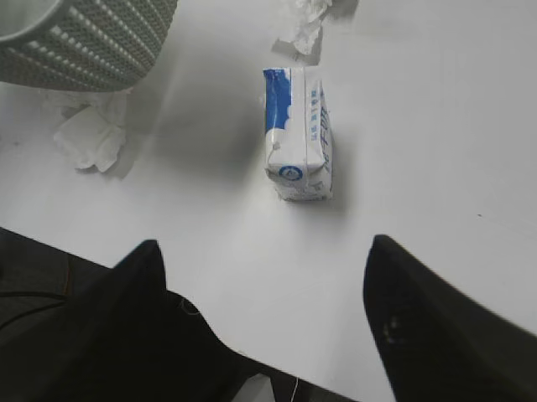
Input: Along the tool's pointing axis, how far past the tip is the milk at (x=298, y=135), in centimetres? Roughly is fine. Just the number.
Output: 12
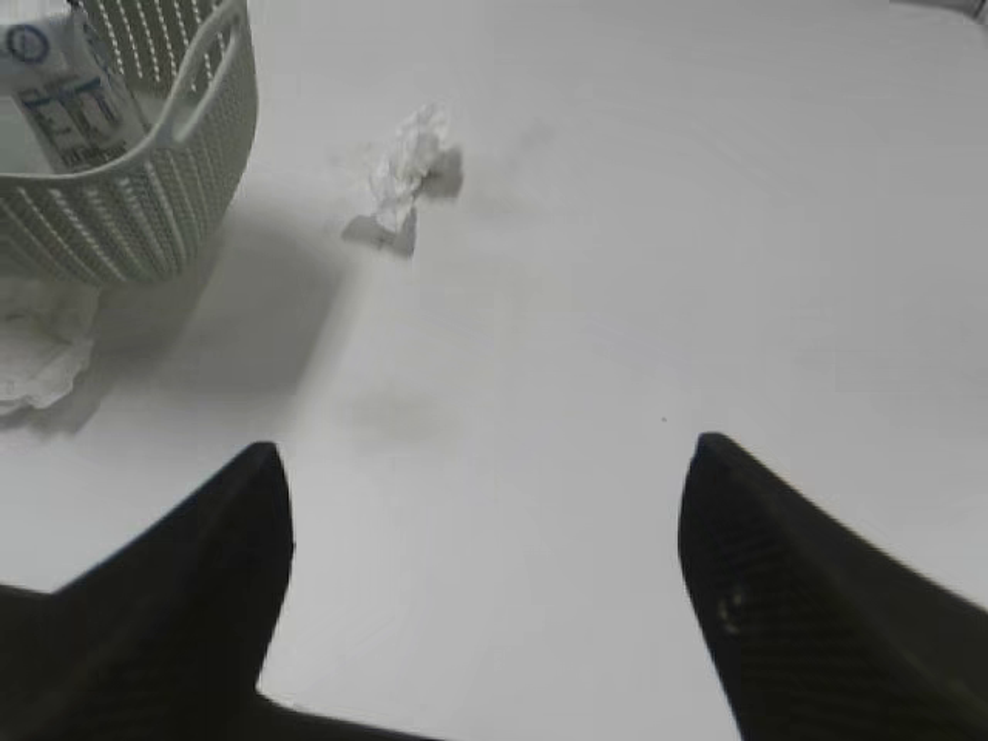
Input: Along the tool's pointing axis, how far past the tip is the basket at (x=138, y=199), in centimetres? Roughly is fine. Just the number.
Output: 19
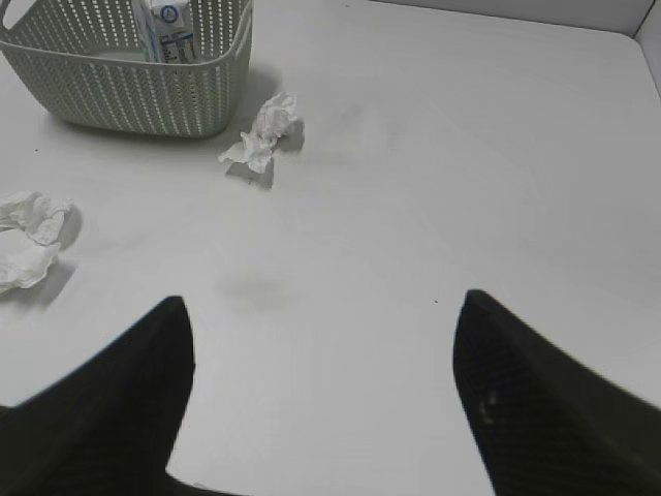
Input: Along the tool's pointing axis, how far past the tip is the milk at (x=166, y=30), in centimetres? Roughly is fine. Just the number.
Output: 38
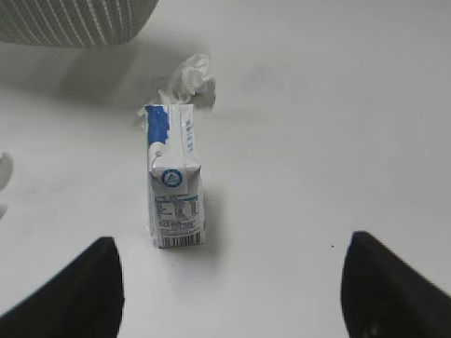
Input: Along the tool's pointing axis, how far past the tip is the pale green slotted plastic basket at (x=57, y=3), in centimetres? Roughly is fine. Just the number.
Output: 31
